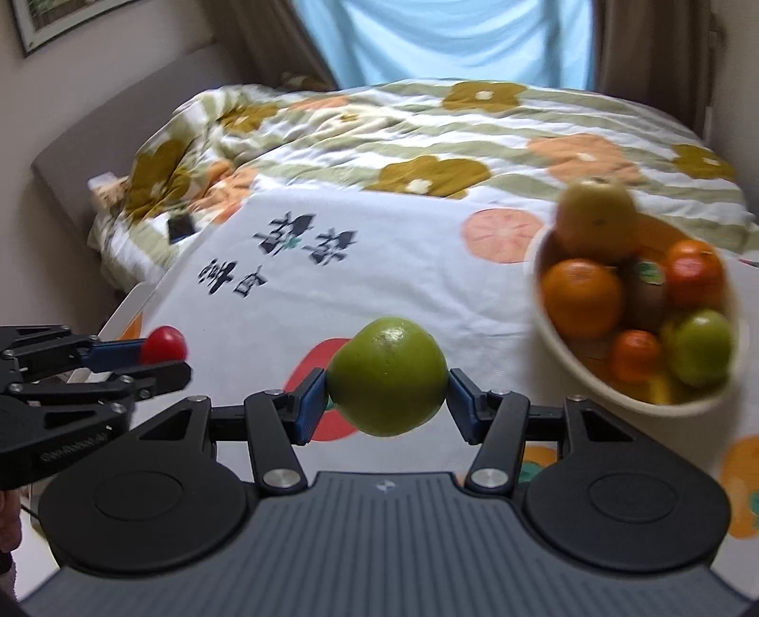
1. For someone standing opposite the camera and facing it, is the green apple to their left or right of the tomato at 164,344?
left
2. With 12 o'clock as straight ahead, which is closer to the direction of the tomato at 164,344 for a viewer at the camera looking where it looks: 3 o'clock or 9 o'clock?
9 o'clock
